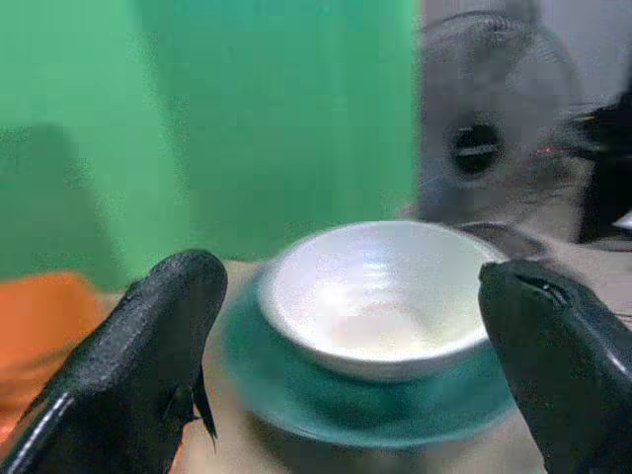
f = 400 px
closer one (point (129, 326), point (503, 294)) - point (129, 326)
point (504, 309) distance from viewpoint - 9.0 centimeters
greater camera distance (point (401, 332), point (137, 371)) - point (401, 332)
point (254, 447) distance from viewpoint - 23.5 centimeters
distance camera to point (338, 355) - 20.7 centimeters
